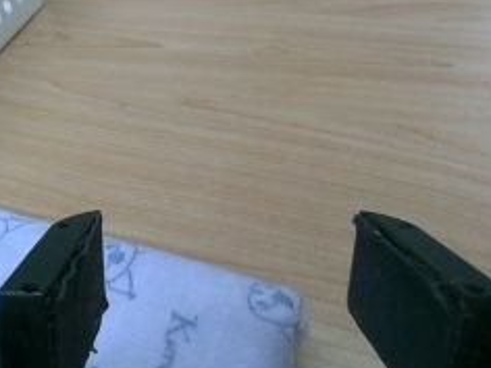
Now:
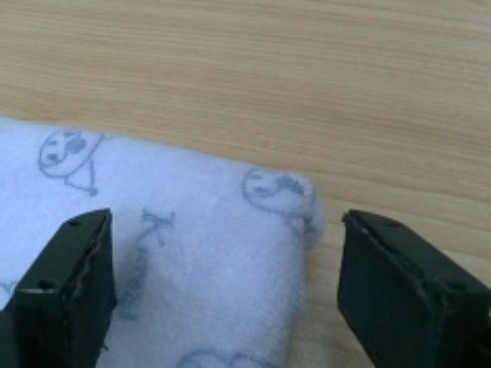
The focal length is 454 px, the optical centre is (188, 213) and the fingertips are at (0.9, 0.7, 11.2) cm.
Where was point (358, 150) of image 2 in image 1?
[336, 259]
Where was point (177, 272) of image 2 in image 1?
[201, 364]
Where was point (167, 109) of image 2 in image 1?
[181, 215]
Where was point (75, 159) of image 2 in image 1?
[116, 268]
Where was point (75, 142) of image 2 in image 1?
[116, 254]
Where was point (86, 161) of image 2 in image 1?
[125, 271]
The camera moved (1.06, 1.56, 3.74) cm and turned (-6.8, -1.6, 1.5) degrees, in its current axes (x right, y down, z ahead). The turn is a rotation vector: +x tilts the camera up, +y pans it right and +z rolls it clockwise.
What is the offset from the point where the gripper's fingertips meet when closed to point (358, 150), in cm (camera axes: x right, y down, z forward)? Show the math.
Match in image 1: (336, 259)
Lens distortion: small
Without the rotation = (336, 259) rotated by (6.8, 1.6, -1.5) degrees = (350, 201)
Shift in y = 201 - 150 = 51 px
Pixels from centre = 201 - 213 = -12 px
Depth = (focal length * move down - pixels from centre * move ahead) / shift = (454 * 1.56 - (-12) * 3.74) / 51 = (708.24 - (-44.88)) / 51 = 753.12 / 51 = 14.8 cm
Right of the camera = (x - centre x) * depth / focal length = (358 - 188) * 14.8 / 454 = 5.5 cm
Down from the camera = (y - centre y) * depth / focal length = (150 - 213) * 14.8 / 454 = -2.1 cm
Offset = (right, down, depth) - fingertips = (5.5, -2.1, 14.8) - (0.9, 0.7, 11.2) = (4.6, -2.8, 3.6) cm
Would the fingertips close on that exact spot? no
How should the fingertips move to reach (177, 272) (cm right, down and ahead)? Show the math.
Match in image 1: (201, 364)
Lens distortion: small
Without the rotation = (201, 364) rotated by (6.8, 1.6, -1.5) degrees = (216, 306)
Shift in x = 216 - 177 = 39 px
Pixels from centre = 216 - 188 = 28 px
Depth = (focal length * move right - pixels from centre * move ahead) / shift = (454 * 1.06 - 28 * 3.74) / 39 = (481.24 - 104.72) / 39 = 376.52 / 39 = 9.7 cm
Right of the camera = (x - centre x) * depth / focal length = (177 - 188) * 9.7 / 454 = -0.2 cm
Down from the camera = (y - centre y) * depth / focal length = (272 - 213) * 9.7 / 454 = 1.3 cm
Offset = (right, down, depth) - fingertips = (-0.2, 1.3, 9.7) - (0.9, 0.7, 11.2) = (-1.1, 0.6, -1.5) cm
Would the fingertips close on that exact spot? yes
